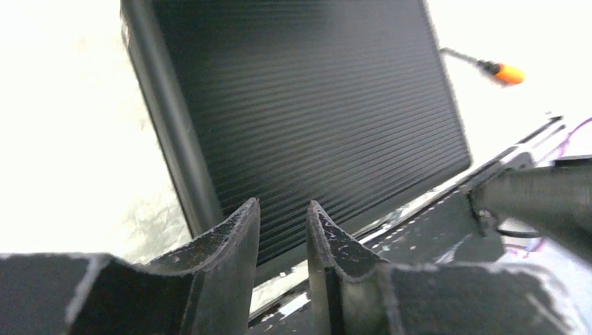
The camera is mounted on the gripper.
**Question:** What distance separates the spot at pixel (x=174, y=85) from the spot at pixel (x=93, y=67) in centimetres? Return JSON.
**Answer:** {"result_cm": 8.6}

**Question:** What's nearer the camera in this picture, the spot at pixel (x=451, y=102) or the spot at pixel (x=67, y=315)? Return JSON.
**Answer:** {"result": "spot at pixel (x=67, y=315)"}

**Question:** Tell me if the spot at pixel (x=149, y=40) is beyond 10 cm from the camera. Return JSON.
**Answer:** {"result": true}

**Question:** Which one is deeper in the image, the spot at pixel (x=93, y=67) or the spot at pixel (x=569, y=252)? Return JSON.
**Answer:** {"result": "spot at pixel (x=93, y=67)"}

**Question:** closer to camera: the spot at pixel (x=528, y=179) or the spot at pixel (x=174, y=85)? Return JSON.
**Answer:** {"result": "spot at pixel (x=528, y=179)"}

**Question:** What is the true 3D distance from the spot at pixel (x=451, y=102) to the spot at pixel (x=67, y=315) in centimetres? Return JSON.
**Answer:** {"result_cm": 35.9}

